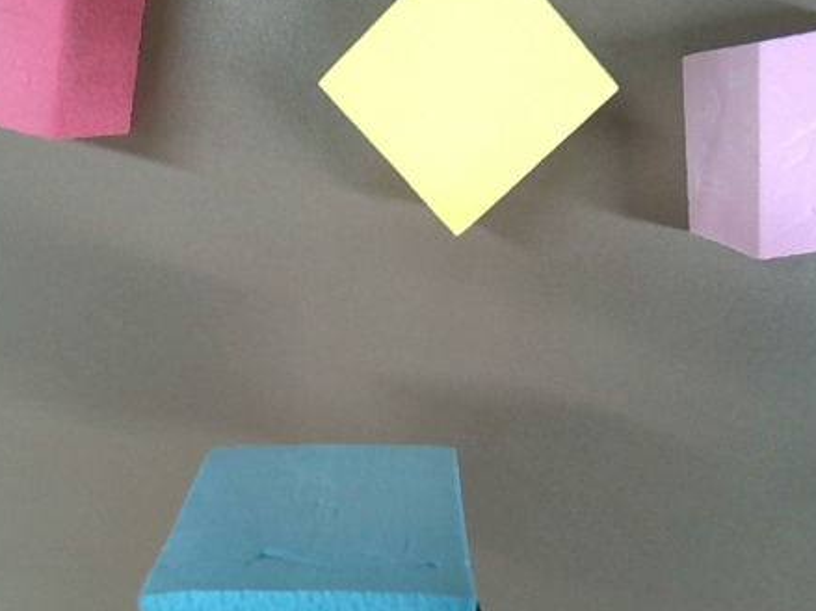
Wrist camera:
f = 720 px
After exchanging the positions of the blue block seen at <309, 600> and the yellow block seen at <469, 80>, would the camera see the yellow block seen at <469, 80> as the more distant of the two?
A) yes
B) no
Answer:
B) no
Shove the yellow block seen at <469, 80> away from the blue block seen at <309, 600>: does it go right or left in this picture?
A) left
B) right
Answer:
B) right
Pulled directly away from the camera, would the yellow block seen at <469, 80> lead the way ahead of the blue block seen at <309, 600>?
A) no
B) yes
Answer:
B) yes
Suppose the yellow block seen at <469, 80> is pushed on its left side, camera view. Does it slide toward the blue block seen at <309, 600>?
A) no
B) yes
Answer:
A) no
